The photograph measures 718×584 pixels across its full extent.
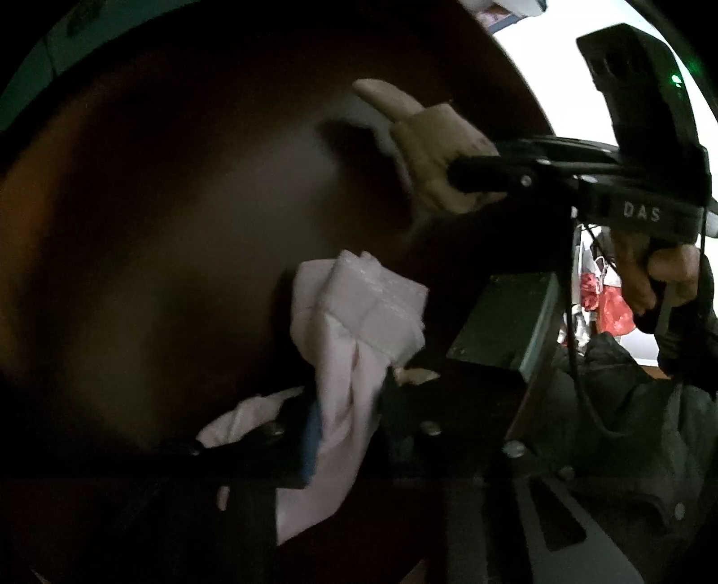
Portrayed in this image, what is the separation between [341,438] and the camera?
0.099 metres

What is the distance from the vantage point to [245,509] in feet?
0.154

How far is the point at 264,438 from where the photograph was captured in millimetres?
76

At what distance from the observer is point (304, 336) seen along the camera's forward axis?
0.354 feet

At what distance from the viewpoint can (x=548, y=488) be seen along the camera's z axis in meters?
0.048

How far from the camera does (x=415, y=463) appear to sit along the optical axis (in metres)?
0.068

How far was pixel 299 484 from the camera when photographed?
0.061m
